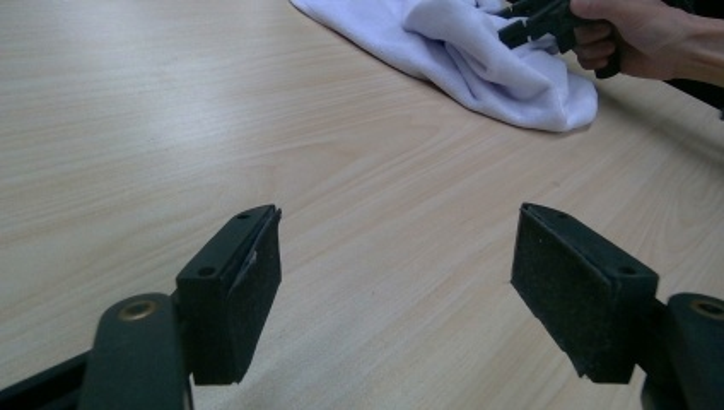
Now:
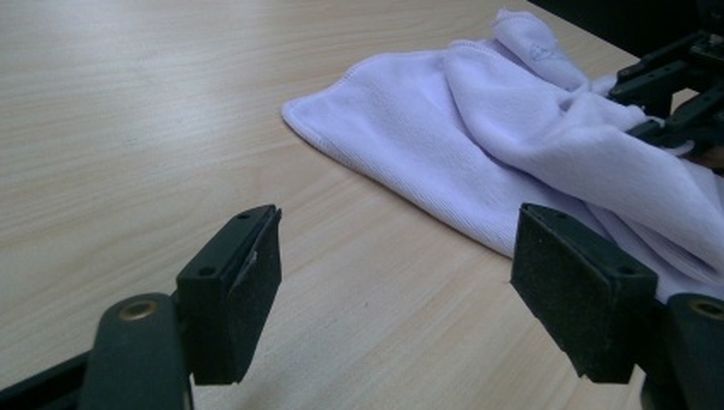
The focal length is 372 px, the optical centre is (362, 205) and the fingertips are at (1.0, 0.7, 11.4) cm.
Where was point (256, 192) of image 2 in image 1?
[271, 188]
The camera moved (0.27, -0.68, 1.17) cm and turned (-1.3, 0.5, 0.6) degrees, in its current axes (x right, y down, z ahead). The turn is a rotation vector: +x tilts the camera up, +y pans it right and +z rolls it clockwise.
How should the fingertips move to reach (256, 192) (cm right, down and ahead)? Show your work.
Same point in image 1: (271, 188)
Lens distortion: small
Corrected for the turn = (271, 188) rotated by (1.3, -0.5, -0.6) degrees = (267, 180)
Shift in y = 180 - 192 = -12 px
Pixels from centre = 180 - 205 = -25 px
Depth = (focal length × move down - pixels from centre × move ahead) / shift = (372 × (-0.68) - (-25) × 1.17) / (-12) = (-252.96 - (-29.25)) / (-12) = -223.71 / (-12) = 18.6 cm
Right of the camera = (x - centre x) × depth / focal length = (256 - 362) × 18.6 / 372 = -5.3 cm
Down from the camera = (y - centre y) × depth / focal length = (192 - 205) × 18.6 / 372 = -0.7 cm
From the fingertips = (right, down, depth) - fingertips = (-5.3, -0.7, 18.6) - (1.0, 0.7, 11.4) = (-6.3, -1.4, 7.2) cm
Between the fingers? no
